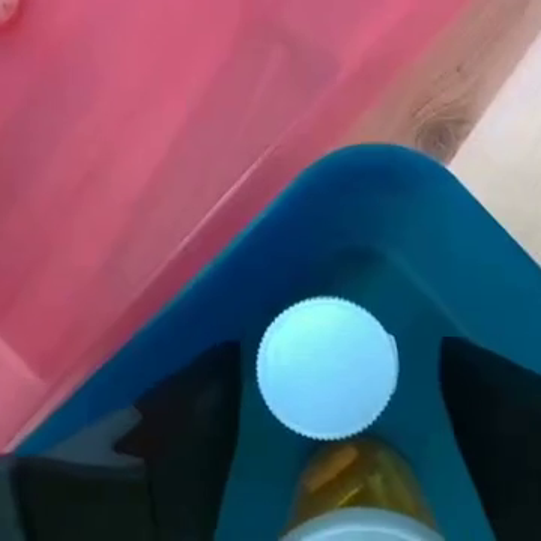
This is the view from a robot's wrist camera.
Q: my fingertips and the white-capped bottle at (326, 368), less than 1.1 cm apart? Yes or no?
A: No
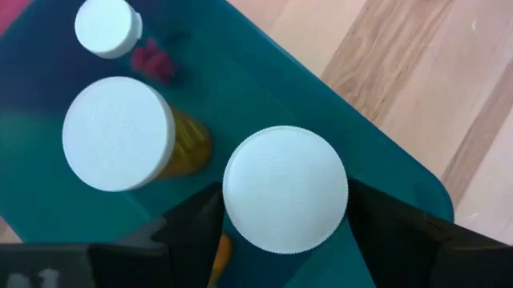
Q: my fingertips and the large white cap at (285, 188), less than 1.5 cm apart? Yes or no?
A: No
